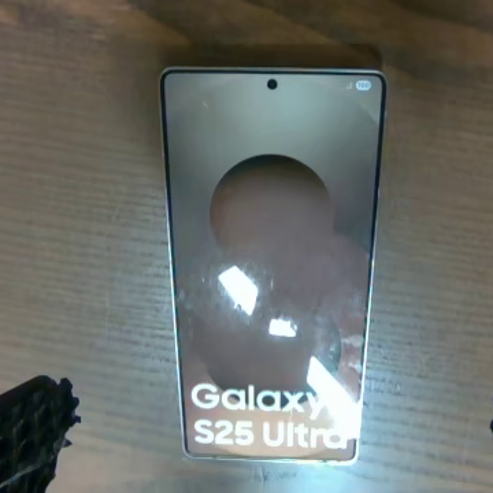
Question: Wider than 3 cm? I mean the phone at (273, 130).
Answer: Yes

